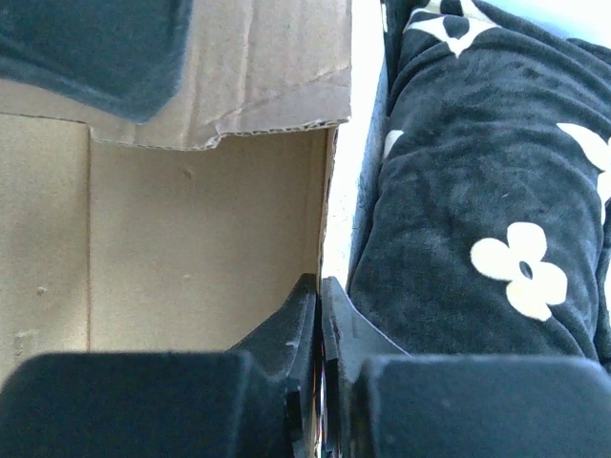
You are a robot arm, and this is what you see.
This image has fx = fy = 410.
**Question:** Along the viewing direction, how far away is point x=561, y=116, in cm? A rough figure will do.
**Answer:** around 45 cm

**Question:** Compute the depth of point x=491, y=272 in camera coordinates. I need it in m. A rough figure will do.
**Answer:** around 0.41 m

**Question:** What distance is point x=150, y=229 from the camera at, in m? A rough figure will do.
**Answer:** around 0.18 m

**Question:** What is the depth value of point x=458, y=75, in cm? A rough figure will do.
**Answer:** around 48 cm

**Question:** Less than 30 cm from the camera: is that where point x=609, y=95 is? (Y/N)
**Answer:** N

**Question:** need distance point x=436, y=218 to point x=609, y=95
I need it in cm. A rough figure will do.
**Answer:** around 26 cm

